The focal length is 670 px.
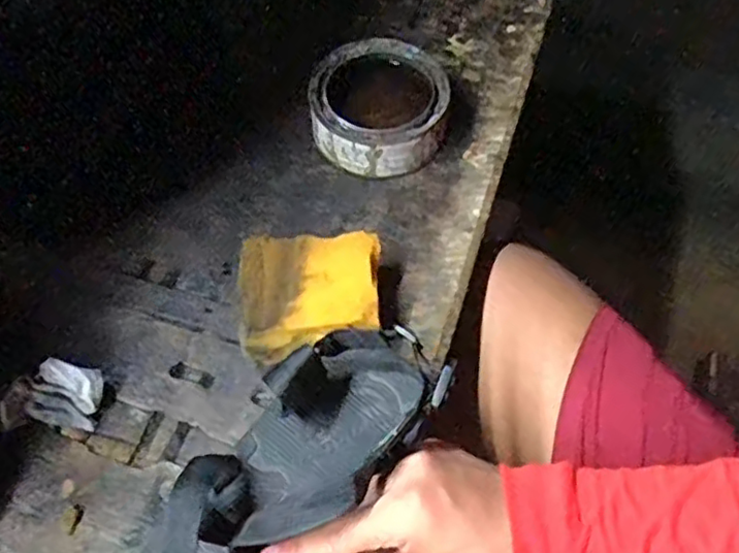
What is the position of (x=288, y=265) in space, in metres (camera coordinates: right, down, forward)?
(-0.050, -0.007, 0.420)

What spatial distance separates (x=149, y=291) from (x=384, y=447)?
0.709 feet

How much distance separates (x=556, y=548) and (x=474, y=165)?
0.28 metres

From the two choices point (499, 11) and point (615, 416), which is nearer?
point (615, 416)

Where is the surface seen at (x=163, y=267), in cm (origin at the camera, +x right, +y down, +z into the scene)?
(-14.4, -0.6, 47.2)

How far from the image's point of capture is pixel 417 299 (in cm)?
45.8

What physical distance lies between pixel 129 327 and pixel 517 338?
265 mm

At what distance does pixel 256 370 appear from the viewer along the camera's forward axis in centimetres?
43.5

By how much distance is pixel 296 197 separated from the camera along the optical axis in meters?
0.50

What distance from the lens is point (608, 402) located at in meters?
0.45

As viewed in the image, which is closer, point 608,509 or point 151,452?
point 608,509

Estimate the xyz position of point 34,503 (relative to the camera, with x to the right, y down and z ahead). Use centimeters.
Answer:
(-19.7, 13.4, 39.6)

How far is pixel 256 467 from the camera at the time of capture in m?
0.38

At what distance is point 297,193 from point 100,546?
26.5 cm

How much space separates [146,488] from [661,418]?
0.33m

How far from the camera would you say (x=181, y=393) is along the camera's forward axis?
0.43 m

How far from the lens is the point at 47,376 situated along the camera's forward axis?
40.4cm

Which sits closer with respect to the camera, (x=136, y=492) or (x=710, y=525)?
(x=710, y=525)

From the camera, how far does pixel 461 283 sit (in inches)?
18.31

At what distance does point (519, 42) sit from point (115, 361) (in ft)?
1.32

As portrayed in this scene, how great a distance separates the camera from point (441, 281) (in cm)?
46.5

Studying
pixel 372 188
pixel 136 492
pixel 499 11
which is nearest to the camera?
pixel 136 492

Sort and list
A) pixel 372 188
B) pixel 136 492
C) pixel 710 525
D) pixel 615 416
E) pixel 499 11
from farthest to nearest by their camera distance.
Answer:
pixel 499 11 > pixel 372 188 > pixel 615 416 > pixel 136 492 > pixel 710 525
